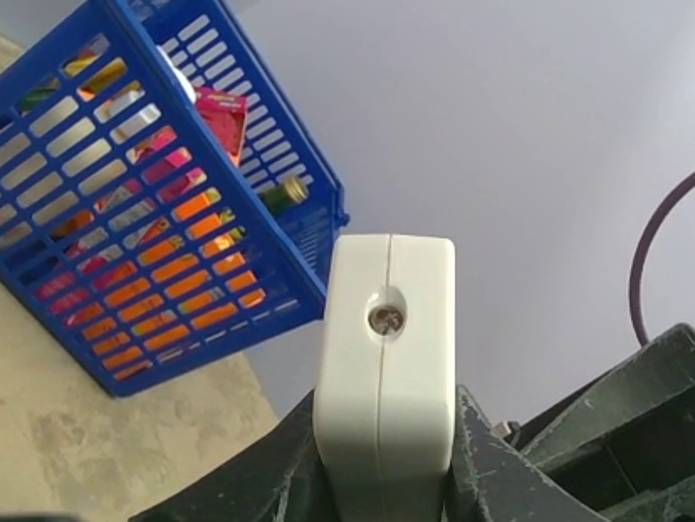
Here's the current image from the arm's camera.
* **the spot at (x=128, y=222) depth estimate:** 50 cm.
* **range the remote control seen at (x=383, y=383) to the spot at (x=146, y=180):** 42 cm.
* **depth reading for the spot at (x=261, y=264):** 49 cm.
